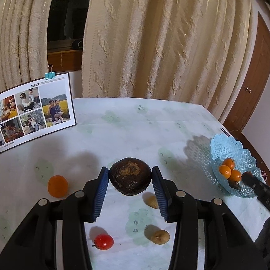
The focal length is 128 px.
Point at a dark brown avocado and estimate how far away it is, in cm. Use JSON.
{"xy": [130, 179], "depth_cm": 10.8}
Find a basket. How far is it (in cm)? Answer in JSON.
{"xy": [227, 145], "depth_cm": 31.8}
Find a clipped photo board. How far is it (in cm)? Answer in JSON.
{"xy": [25, 112], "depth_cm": 22.5}
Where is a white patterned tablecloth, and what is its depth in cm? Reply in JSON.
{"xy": [131, 128], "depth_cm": 34.8}
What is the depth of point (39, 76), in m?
0.419
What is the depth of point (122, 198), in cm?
20.5
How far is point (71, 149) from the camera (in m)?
0.265
